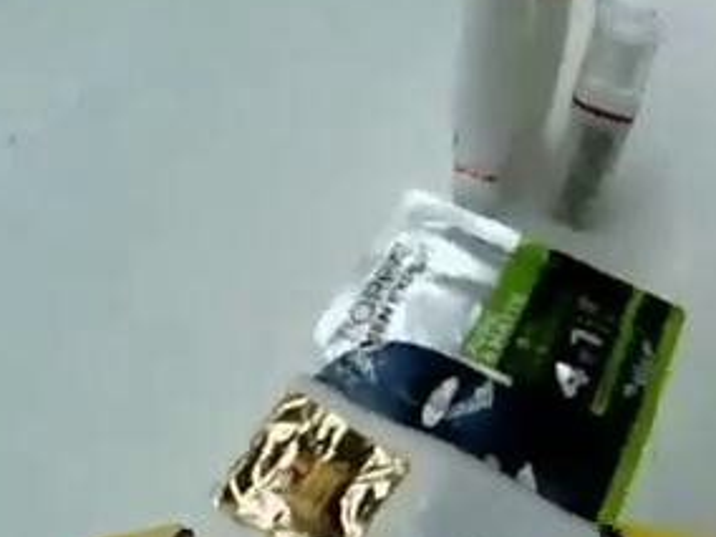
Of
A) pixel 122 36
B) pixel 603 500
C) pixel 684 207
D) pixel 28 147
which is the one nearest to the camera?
pixel 603 500

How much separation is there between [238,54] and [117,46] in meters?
0.134

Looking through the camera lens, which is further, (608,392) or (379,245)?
(379,245)

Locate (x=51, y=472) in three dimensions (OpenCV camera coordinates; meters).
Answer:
(-0.152, 0.097, 0.216)

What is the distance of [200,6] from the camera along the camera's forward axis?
439 mm

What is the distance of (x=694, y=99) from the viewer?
1.082 ft

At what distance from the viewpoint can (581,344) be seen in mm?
229

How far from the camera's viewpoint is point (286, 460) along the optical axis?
0.216 meters

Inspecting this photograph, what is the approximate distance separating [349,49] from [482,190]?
182 mm

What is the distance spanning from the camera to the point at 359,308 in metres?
0.251

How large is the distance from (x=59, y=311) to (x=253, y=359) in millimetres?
124

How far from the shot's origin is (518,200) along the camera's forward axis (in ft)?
0.922

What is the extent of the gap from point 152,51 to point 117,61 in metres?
0.034

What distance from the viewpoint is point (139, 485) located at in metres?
0.212

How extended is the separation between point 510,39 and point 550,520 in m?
0.192

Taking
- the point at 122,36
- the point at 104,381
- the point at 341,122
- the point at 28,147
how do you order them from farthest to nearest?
the point at 122,36 → the point at 28,147 → the point at 341,122 → the point at 104,381

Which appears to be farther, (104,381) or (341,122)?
(341,122)

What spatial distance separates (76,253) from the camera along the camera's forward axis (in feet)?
0.946

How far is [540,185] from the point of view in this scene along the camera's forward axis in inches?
11.30

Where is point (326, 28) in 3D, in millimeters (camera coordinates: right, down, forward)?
(-26, -189, 392)

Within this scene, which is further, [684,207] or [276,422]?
[684,207]

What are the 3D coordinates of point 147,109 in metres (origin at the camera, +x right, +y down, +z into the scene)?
(-0.153, -0.117, 0.356)

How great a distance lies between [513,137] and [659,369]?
12.9cm
